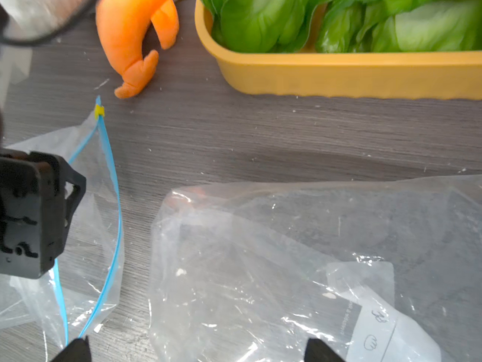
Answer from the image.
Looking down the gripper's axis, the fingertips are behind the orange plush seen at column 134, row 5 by 24.7cm.
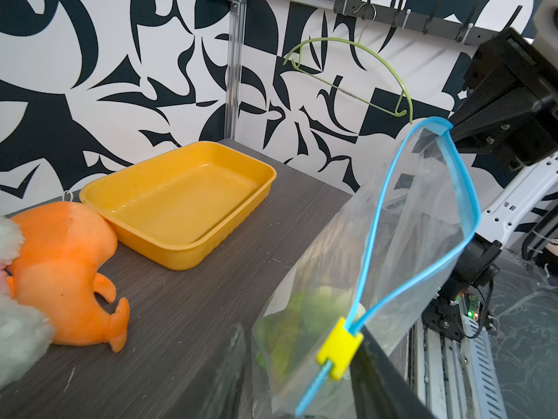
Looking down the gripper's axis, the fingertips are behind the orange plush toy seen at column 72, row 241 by 19.1cm.
